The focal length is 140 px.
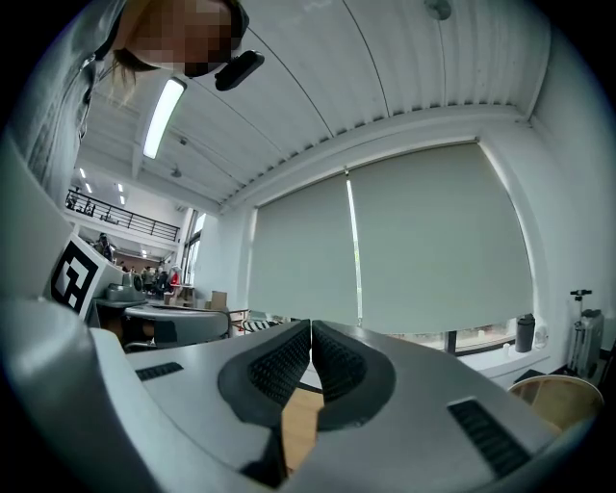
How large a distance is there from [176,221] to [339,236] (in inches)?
338.38

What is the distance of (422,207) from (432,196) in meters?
0.172

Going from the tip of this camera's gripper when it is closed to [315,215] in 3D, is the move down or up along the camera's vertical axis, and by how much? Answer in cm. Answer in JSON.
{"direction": "up", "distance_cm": 49.1}

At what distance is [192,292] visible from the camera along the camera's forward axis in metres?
2.572

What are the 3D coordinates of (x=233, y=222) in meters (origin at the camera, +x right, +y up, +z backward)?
(-1.541, 0.508, -2.701)

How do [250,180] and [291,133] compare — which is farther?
[250,180]

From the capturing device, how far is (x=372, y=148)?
4.913 ft

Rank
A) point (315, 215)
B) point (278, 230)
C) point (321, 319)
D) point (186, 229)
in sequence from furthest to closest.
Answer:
point (186, 229) → point (278, 230) → point (315, 215) → point (321, 319)

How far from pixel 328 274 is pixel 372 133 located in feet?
5.753

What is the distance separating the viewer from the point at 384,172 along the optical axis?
1514 mm

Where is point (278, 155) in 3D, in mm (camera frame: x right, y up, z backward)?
(-478, 1401, -1958)

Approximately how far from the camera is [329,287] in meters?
1.572

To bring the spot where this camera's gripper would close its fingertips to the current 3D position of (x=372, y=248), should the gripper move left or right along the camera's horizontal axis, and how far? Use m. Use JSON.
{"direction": "right", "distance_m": 0.646}

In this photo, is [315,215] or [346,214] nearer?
[346,214]

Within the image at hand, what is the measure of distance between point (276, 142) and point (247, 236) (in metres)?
1.612

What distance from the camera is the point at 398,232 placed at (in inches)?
51.60

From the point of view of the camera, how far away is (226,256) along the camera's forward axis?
100.63 inches

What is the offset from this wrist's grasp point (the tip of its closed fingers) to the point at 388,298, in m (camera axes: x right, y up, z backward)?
(0.738, -0.414, -1.127)

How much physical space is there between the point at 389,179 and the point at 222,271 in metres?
3.056

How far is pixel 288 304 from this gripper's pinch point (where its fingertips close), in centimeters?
184.9

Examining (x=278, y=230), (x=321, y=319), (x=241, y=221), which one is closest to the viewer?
(x=321, y=319)

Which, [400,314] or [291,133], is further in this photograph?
[291,133]

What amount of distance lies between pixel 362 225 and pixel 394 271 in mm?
579

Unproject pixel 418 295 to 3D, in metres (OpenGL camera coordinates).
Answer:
(0.965, -0.420, -1.099)

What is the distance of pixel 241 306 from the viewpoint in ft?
7.132

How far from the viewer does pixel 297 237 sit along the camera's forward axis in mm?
1972

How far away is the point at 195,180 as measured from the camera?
223.5 centimetres
